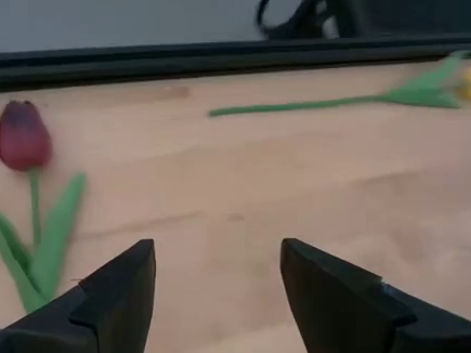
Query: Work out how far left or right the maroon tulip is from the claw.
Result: left 4.6 in
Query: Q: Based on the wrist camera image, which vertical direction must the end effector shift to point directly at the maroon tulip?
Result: up
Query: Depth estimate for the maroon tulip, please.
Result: 8.9 in
